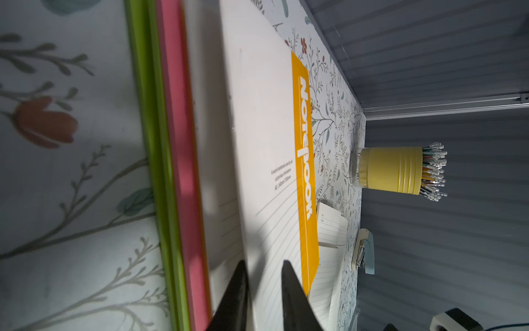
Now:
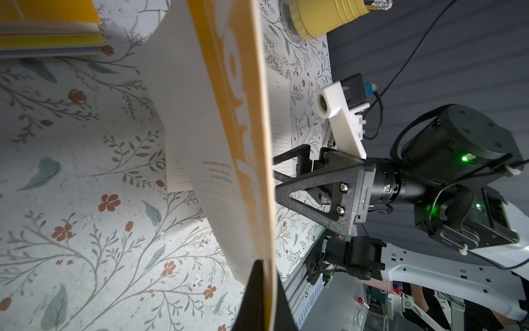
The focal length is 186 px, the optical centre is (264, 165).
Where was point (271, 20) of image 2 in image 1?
[345, 174]
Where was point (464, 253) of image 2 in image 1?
out of view
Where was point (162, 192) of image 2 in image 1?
out of view
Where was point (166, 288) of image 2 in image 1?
out of view
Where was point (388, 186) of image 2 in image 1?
out of view
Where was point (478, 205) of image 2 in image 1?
out of view
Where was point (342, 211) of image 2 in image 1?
out of view
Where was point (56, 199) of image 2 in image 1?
out of view
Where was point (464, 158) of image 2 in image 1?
out of view
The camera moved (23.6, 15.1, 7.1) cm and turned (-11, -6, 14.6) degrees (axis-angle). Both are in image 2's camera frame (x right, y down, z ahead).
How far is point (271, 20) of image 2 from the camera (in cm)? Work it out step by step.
Match in image 1: (345, 174)
Lens distortion: small, but non-square pixels can throw off triangulation
Depth ~ 38.3 cm
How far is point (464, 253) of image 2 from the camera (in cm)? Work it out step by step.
Match in image 1: out of view, so can't triangulate
Depth ~ 19.6 cm
